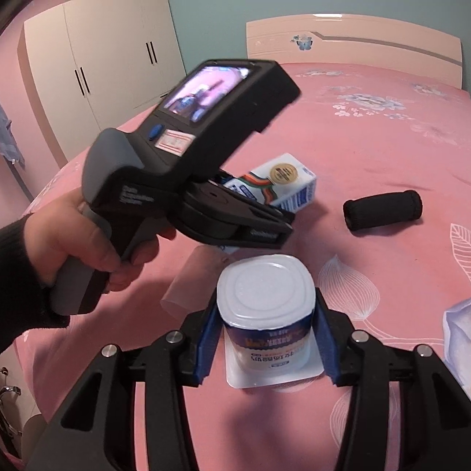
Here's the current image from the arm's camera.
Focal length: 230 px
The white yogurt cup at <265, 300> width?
Approx. 1.6 in
